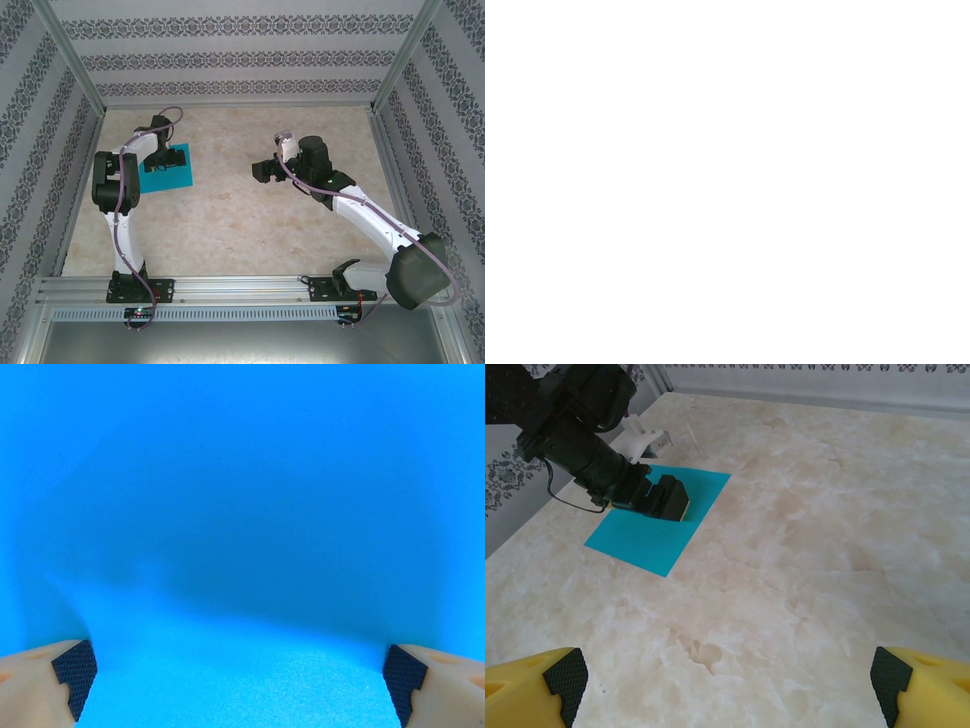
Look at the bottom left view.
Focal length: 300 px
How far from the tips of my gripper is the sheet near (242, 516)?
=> 4.4 centimeters.
